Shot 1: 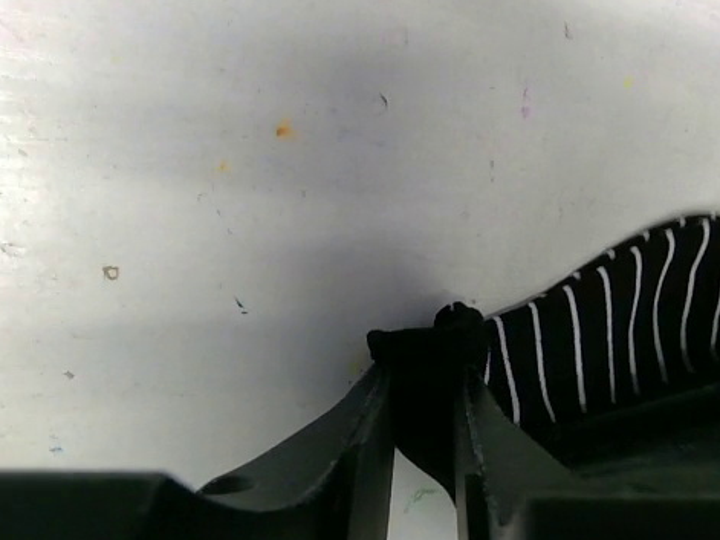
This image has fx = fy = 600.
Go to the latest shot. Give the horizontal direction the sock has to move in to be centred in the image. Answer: left
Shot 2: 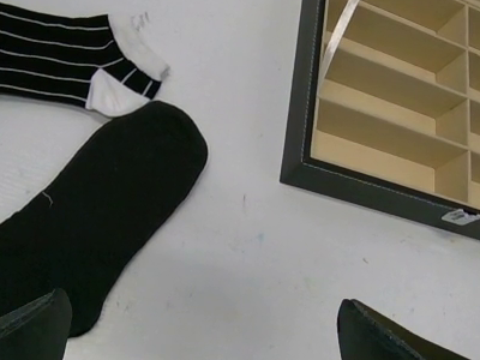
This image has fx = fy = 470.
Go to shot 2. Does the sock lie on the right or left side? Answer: left
